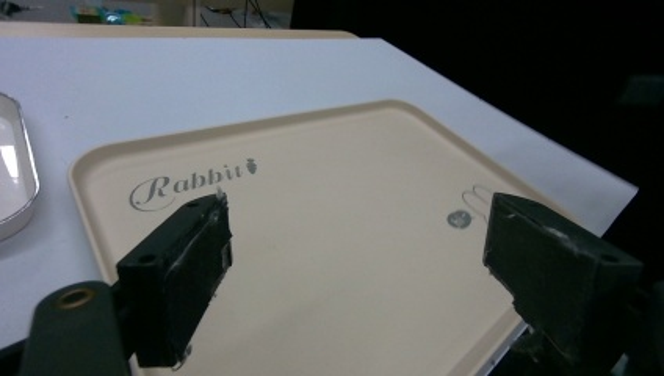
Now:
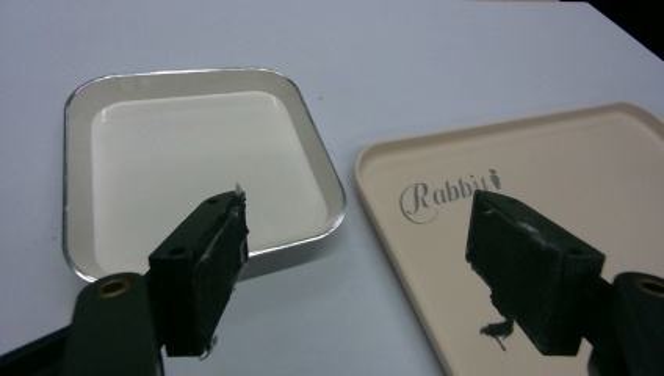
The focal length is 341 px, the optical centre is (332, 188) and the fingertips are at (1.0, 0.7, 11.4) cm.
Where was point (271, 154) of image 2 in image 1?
out of view
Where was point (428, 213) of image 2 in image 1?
[162, 201]
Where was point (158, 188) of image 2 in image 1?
out of view
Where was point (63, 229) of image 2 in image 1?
out of view
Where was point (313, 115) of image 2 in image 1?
[45, 130]
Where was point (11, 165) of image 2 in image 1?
out of view
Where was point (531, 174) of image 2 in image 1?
[294, 159]
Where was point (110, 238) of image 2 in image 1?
out of view
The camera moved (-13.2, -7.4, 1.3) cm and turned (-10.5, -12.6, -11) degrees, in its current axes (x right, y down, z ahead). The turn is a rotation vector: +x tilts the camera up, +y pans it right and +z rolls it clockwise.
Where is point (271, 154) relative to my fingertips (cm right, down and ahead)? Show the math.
In image 1: out of view, so can't triangulate
Estimated depth ≈ 24.7 cm
Right of the camera = (x - centre x) × depth / focal length = (271 - 332) × 24.7 / 341 = -4.4 cm
Down from the camera = (y - centre y) × depth / focal length = (154 - 188) × 24.7 / 341 = -2.5 cm
From the fingertips = (right, down, depth) - fingertips = (-4.4, -2.5, 24.7) - (1.0, 0.7, 11.4) = (-5.4, -3.2, 13.3) cm
Is that point where the fingertips would close? no
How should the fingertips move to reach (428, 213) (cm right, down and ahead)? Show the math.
In image 1: (162, 201)
Lens distortion: small
Corrected for the turn = (162, 201) rotated by (10.5, 12.6, 11) degrees = (252, 116)
Disparity in x = 252 - 428 = -176 px
Pixels from centre = 252 - 332 = -80 px
Depth = (focal length × move right - pixels from centre × move ahead) / disparity = (341 × (-13.2) - (-80) × 1.3) / (-176) = (-4501.2 - (-104)) / (-176) = -4397.2 / (-176) = 25.0 cm
Right of the camera = (x - centre x) × depth / focal length = (428 - 332) × 25.0 / 341 = 7.0 cm
Down from the camera = (y - centre y) × depth / focal length = (213 - 188) × 25.0 / 341 = 1.8 cm
From the fingertips = (right, down, depth) - fingertips = (7.0, 1.8, 25.0) - (1.0, 0.7, 11.4) = (6.0, 1.1, 13.6) cm
Is that point where the fingertips would close? no
